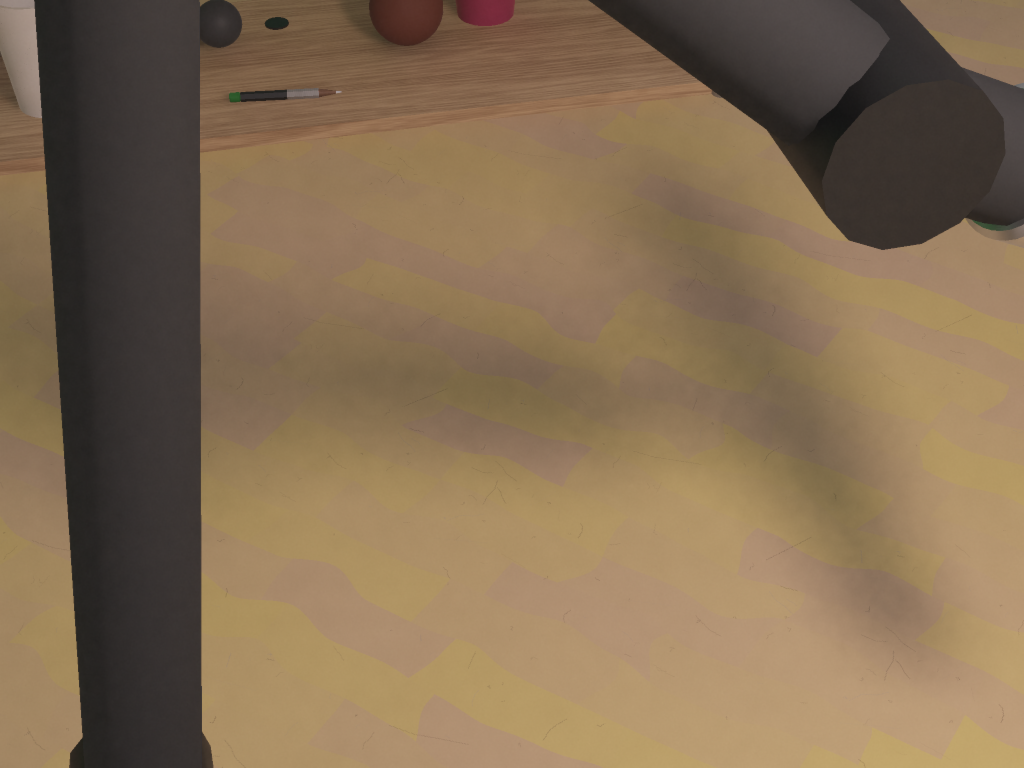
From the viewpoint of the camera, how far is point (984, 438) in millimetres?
1160

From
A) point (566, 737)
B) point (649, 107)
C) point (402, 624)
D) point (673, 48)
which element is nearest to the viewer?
point (673, 48)

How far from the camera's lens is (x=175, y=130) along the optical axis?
1.781ft

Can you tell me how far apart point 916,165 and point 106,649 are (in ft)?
1.165

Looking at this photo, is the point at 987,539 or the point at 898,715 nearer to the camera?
the point at 898,715

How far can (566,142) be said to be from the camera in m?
1.459

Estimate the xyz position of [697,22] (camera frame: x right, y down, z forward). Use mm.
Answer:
(58, -113, 538)

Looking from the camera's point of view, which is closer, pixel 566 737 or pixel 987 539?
pixel 566 737

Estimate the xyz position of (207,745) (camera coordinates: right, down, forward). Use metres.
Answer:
(-0.141, 0.167, 0.798)

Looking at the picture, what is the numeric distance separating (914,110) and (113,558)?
32.8cm

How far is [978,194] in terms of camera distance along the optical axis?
58.4cm

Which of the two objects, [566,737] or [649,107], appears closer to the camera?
[566,737]

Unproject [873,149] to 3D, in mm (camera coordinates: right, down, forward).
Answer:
(117, -76, 561)

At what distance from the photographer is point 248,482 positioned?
112.9 cm

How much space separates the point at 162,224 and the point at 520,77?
99.3 cm

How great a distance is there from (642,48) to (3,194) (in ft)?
1.882

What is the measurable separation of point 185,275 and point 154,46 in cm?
8.9

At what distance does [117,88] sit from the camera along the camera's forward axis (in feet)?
1.718

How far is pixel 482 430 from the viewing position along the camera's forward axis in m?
1.169

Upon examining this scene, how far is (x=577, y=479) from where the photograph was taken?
1130 millimetres

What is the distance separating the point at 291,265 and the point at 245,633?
1.245 ft

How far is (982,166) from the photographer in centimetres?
57.7

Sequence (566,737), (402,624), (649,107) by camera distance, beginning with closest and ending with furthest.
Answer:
(566,737) < (402,624) < (649,107)
